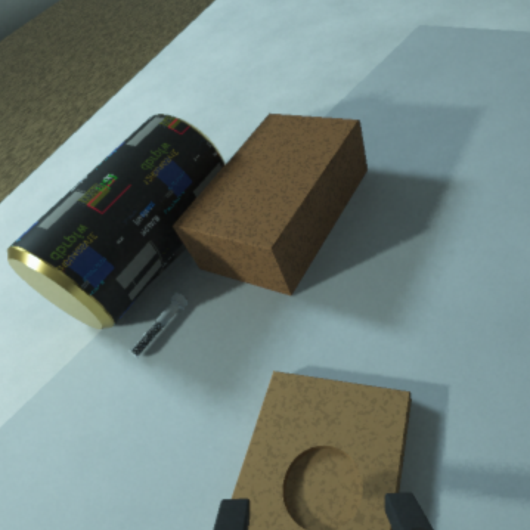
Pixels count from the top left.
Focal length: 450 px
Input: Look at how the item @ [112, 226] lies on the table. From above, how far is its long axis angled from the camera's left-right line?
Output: 58°
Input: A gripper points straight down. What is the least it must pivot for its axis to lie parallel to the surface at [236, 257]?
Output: 0°
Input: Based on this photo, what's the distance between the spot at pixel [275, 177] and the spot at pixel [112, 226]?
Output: 0.089 m
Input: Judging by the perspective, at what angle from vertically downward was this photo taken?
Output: 45°
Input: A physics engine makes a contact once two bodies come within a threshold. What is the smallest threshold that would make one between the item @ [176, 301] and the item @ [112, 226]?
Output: 0.016 m
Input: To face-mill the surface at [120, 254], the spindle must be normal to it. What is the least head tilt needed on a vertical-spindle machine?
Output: 70°
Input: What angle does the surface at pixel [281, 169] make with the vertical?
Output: 90°
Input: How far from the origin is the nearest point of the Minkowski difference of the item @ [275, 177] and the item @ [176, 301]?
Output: 0.023 m
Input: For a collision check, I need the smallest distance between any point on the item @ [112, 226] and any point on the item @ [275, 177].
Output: 0.006 m
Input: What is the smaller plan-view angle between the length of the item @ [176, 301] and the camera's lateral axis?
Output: 54°
